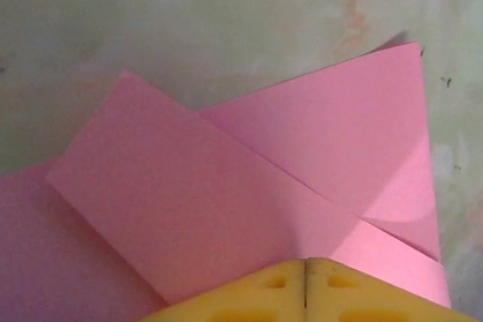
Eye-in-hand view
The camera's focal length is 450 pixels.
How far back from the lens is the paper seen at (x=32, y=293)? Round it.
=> 6 centimeters
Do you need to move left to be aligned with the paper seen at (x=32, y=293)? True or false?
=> True
